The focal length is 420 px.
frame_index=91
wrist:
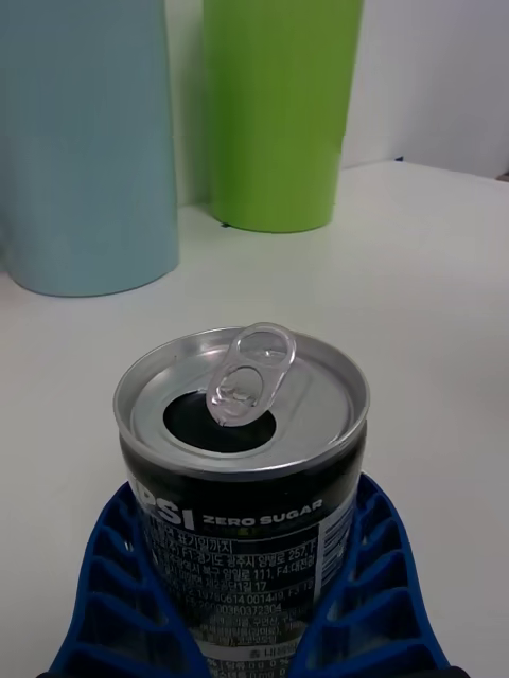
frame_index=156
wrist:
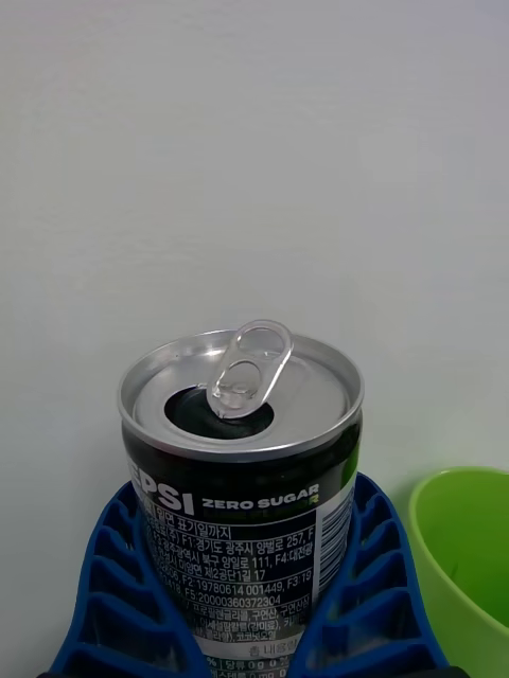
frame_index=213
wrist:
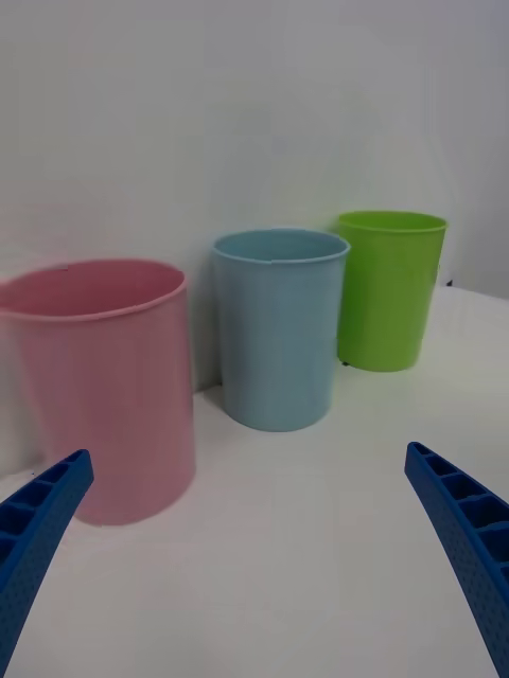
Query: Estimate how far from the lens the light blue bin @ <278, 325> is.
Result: 0.465 metres.
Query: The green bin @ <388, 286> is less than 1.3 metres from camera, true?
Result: Yep.
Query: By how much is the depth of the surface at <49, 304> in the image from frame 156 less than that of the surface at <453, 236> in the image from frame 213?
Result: 0.763 metres.
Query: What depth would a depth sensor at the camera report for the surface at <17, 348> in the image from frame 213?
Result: 0.329 metres.
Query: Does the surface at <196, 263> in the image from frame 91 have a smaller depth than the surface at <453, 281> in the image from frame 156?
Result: Nope.
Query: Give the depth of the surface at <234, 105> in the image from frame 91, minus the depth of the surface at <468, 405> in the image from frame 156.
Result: 0.067 metres.
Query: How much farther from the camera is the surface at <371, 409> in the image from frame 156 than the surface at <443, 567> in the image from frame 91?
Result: 0.118 metres.
